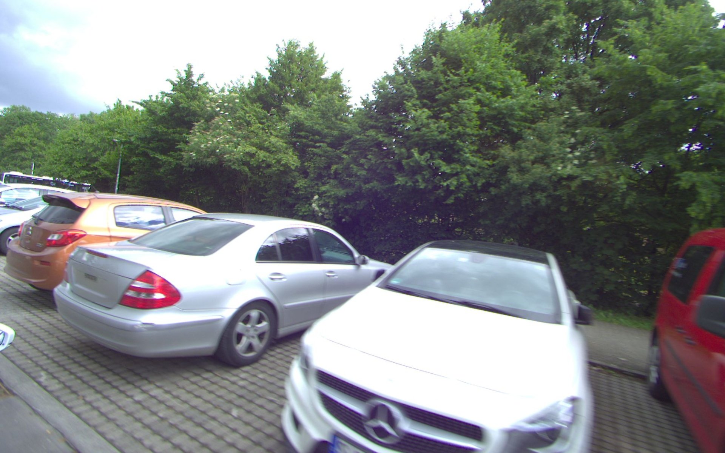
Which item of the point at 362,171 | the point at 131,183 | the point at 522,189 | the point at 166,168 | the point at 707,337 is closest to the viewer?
the point at 707,337

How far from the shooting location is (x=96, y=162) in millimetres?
21513

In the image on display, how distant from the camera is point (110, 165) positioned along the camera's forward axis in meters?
19.9

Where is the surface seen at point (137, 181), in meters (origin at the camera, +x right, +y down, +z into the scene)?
(-11.26, -2.64, 18.50)

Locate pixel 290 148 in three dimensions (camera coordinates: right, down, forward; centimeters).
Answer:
(-271, -314, 1374)

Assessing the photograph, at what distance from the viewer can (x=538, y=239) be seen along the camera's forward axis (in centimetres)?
1079

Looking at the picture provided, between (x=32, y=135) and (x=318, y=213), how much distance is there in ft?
324

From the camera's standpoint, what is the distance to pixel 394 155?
36.7 ft

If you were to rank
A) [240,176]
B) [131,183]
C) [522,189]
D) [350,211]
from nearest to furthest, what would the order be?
[522,189] < [350,211] < [240,176] < [131,183]

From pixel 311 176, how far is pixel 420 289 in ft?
32.1

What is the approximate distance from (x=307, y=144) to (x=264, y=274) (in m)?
10.9

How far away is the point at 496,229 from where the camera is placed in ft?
34.6

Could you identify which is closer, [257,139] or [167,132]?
[257,139]

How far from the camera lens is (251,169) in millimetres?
15626

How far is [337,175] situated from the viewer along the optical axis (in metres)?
14.9

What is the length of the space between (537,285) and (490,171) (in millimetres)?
6746

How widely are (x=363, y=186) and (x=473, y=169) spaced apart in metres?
3.33

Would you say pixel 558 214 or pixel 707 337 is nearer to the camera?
pixel 707 337

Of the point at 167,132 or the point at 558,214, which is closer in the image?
the point at 558,214

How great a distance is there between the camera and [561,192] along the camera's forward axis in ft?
29.7

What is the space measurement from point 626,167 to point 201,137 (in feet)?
43.1

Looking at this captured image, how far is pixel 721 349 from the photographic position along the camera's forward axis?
2407mm

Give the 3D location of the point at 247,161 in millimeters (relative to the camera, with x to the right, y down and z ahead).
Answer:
(-4929, -3051, 15692)
